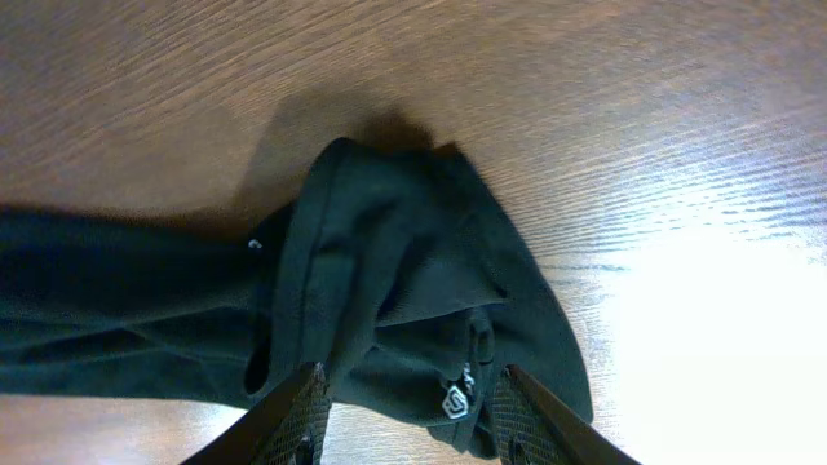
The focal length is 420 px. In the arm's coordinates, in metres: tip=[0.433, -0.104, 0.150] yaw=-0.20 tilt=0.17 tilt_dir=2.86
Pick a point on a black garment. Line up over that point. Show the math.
Black garment: pixel (389, 286)
Spot straight below the gripper: (455, 200)
Error right in the image ≈ -0.027 m
Error up in the image ≈ -0.036 m
Image right, in the arm's axes = (cos(yaw), sin(yaw)) = (cos(-0.20), sin(-0.20)) = (0.980, -0.199)
Image up, in the arm's axes = (-sin(yaw), cos(yaw)) = (0.199, 0.980)
Move = error right × image right + error up × image up = -0.027 × (0.980, -0.199) + (-0.036) × (0.199, 0.980) = (-0.034, -0.030) m
New position = tip + move = (0.433, -0.104) + (-0.034, -0.030) = (0.399, -0.134) m
Distance to move = √((-0.034)² + (-0.030)²) = 0.045 m
Lined up before moving (within 0.02 m)? 0.045 ≥ 0.02, so no
